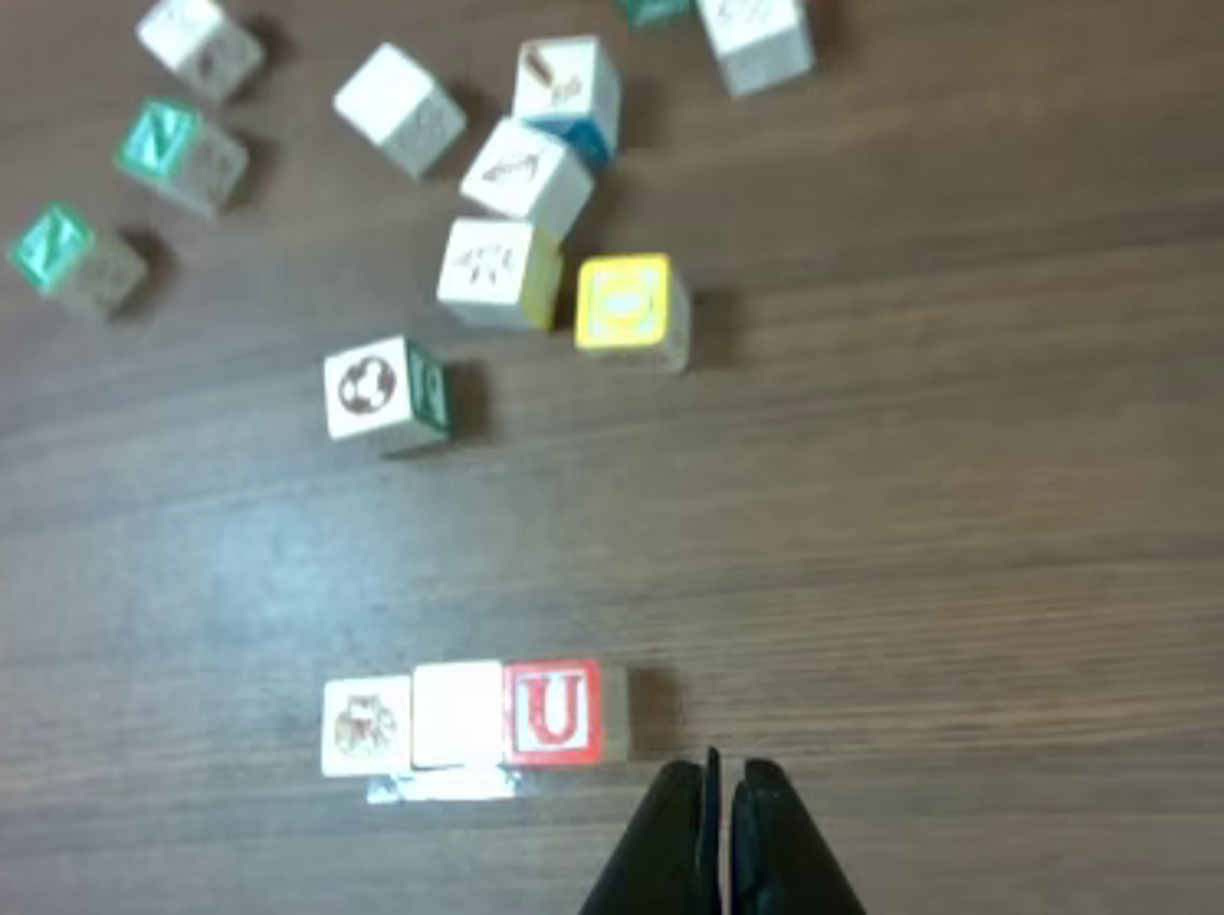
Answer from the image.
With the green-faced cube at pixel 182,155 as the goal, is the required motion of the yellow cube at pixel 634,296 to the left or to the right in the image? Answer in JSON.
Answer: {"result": "left"}
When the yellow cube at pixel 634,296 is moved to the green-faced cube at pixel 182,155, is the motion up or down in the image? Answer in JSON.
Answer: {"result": "up"}
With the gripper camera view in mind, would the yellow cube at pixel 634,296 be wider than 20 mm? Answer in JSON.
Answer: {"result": true}
